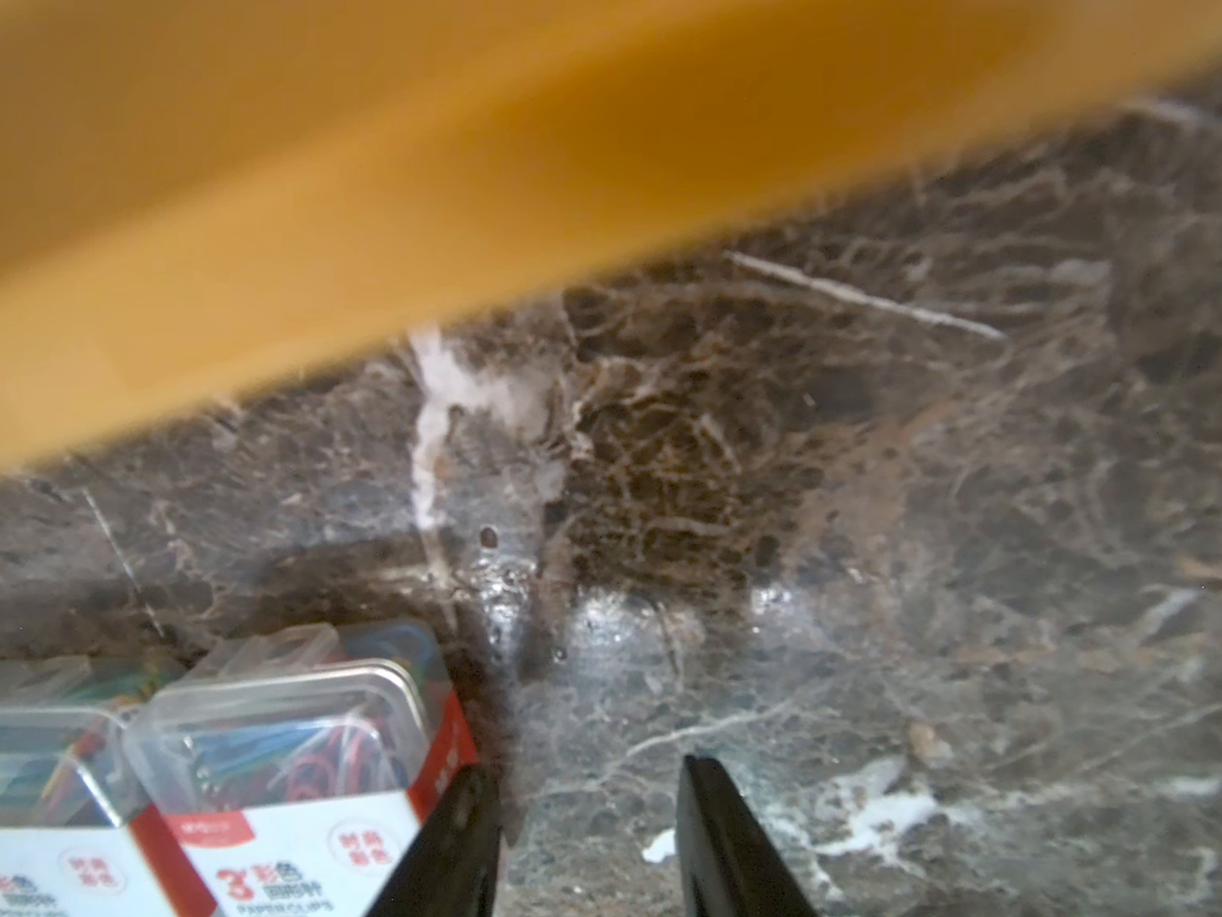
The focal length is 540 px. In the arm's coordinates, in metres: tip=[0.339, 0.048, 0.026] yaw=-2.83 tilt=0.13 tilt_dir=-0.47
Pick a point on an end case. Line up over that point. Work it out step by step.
End case: at (286, 754)
Where the gripper would land: (599, 715)
Error right in the image ≈ -0.051 m
Error up in the image ≈ 0.007 m (measured parallel to the ground, though from here the point appears below the landing spot)
Image right, in the arm's axes = (cos(yaw), sin(yaw)) = (cos(-2.83), sin(-2.83)) = (-0.952, -0.307)
Image up, in the arm's axes = (-sin(yaw), cos(yaw)) = (0.307, -0.952)
Move = error right · image right + error up · image up = -0.051 · (-0.952, -0.307) + 0.007 · (0.307, -0.952) = (0.051, 0.009) m
New position = tip + move = (0.339, 0.048) + (0.051, 0.009) = (0.390, 0.057) m
Length of the move = √(0.051² + 0.009²) = 0.052 m
Lined up already (within 0.02 m)? 0.052 ≥ 0.02, so no
